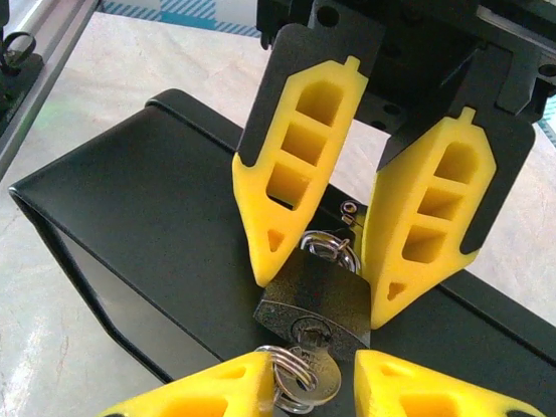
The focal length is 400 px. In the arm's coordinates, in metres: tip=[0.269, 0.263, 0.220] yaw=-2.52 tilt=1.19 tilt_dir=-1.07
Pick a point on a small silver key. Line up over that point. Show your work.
Small silver key: at (318, 377)
Going straight down, the gripper lands at: (306, 384)
Error right in the picture ≈ 0.004 m
Error up in the picture ≈ 0.002 m
Picture right, in the arm's axes = (cos(yaw), sin(yaw)) = (cos(-2.52), sin(-2.52)) = (-0.813, -0.582)
Picture up, in the arm's axes = (-sin(yaw), cos(yaw)) = (0.582, -0.813)
Move = error right × picture right + error up × picture up = 0.004 × (-0.813, -0.582) + 0.002 × (0.582, -0.813) = (-0.002, -0.004) m
Target = tip + move = (0.269, 0.263) + (-0.002, -0.004) = (0.267, 0.259) m
Length of the move = √((-0.002)² + (-0.004)²) = 0.004 m
Already lined up (within 0.02 m)? 0.004 < 0.02, so yes
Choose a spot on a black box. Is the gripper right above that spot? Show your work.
Black box: at (143, 213)
Going straight down, the gripper lands at: (306, 384)
Error right in the picture ≈ -0.058 m
Error up in the picture ≈ 0.067 m
Picture right, in the arm's axes = (cos(yaw), sin(yaw)) = (cos(-2.52), sin(-2.52)) = (-0.813, -0.582)
Picture up, in the arm's axes = (-sin(yaw), cos(yaw)) = (0.582, -0.813)
Move = error right × picture right + error up × picture up = -0.058 × (-0.813, -0.582) + 0.067 × (0.582, -0.813) = (0.086, -0.021) m
Target = tip + move = (0.269, 0.263) + (0.086, -0.021) = (0.355, 0.242) m
Length of the move = √(0.086² + (-0.021)²) = 0.089 m
Lined up (within 0.02 m)? 0.089 ≥ 0.02, so no
